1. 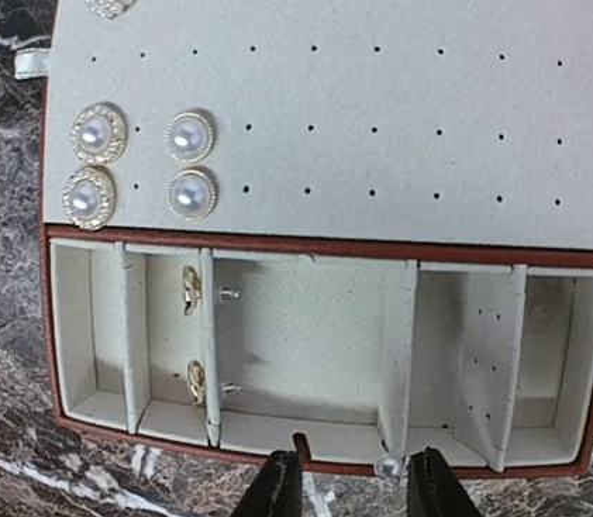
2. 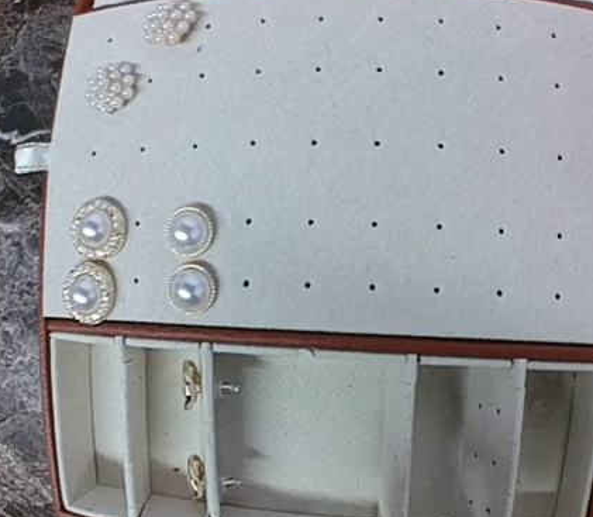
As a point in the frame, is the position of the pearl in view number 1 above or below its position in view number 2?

above

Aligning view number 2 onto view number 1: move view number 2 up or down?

up

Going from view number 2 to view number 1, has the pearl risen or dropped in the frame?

risen

